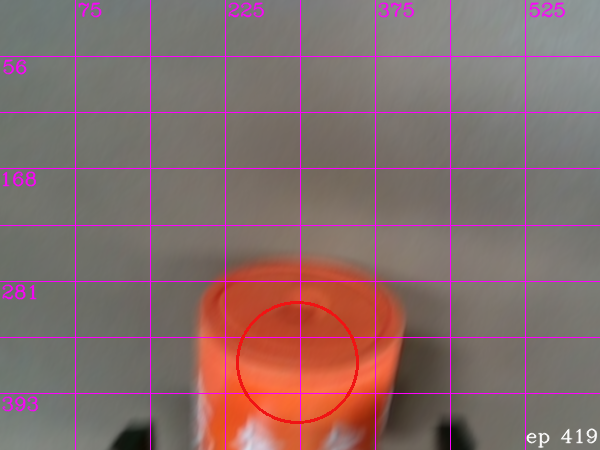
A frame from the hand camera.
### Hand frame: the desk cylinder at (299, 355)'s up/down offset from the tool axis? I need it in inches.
Should be 1.6 inches up.

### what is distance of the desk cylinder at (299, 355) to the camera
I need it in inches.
Approximately 4.4 inches.

